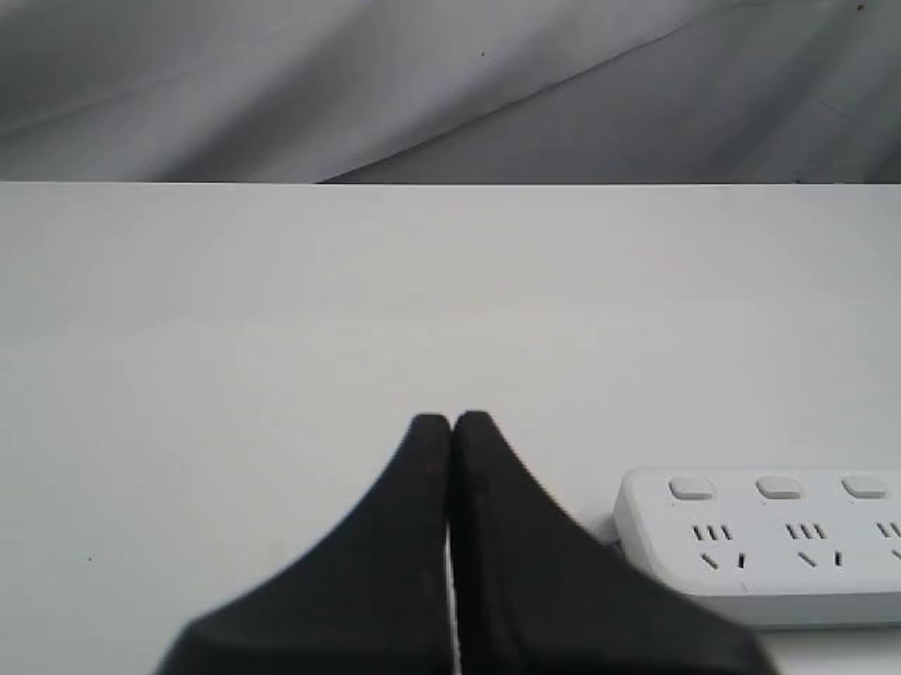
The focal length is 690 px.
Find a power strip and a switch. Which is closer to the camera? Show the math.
Power strip: at (775, 547), depth: about 29.6 cm
Switch: at (775, 485), depth: about 32.7 cm
Compare the depths: 29.6 < 32.7
Closer: power strip
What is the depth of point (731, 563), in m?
0.29
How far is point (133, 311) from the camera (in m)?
0.48
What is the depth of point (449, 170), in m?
0.96
